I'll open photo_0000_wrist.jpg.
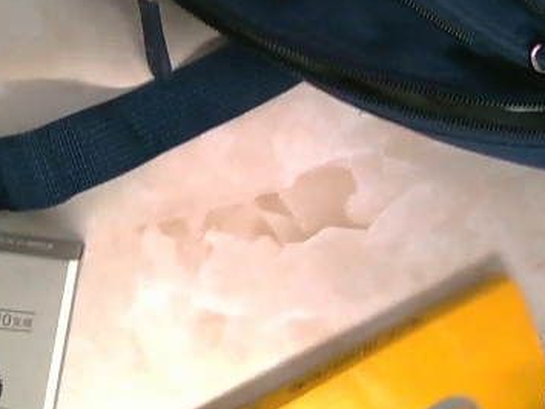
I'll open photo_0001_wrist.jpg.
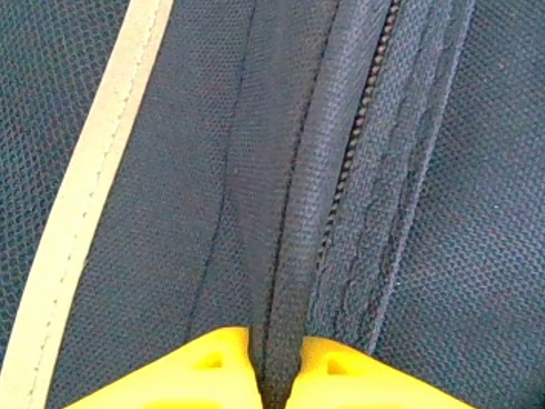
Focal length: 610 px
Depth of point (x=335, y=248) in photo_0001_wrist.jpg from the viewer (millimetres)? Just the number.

81

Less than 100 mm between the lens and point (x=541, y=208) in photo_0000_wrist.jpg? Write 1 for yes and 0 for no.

0

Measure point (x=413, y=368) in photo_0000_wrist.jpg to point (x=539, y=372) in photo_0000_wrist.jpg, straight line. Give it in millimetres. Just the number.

55

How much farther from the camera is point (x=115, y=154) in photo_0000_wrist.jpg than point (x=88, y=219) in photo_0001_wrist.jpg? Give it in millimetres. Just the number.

86

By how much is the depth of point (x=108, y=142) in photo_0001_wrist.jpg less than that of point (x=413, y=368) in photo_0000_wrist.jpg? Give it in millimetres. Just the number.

120

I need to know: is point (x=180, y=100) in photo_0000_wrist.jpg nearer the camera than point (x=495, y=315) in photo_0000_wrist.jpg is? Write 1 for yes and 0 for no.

1

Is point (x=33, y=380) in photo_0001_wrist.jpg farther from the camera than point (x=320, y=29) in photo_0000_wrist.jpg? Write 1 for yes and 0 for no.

0

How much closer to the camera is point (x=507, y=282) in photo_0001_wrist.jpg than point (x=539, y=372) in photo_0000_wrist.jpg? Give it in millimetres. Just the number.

158

